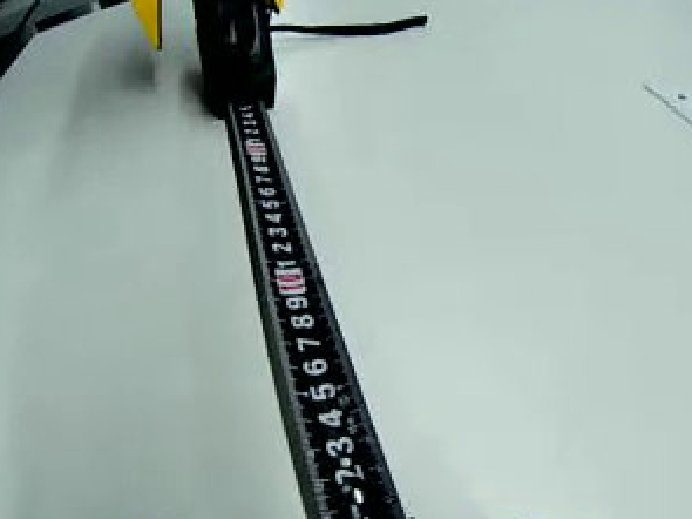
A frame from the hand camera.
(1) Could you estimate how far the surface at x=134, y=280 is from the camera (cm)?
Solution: 20.6 centimeters.
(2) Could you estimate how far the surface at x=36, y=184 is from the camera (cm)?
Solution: 26.8 centimeters.
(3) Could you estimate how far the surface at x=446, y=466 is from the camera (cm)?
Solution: 14.6 centimeters.
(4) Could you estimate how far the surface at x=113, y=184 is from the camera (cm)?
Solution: 25.8 centimeters.
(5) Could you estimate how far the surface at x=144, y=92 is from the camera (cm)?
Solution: 33.8 centimeters.
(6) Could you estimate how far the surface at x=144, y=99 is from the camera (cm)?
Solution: 33.0 centimeters.
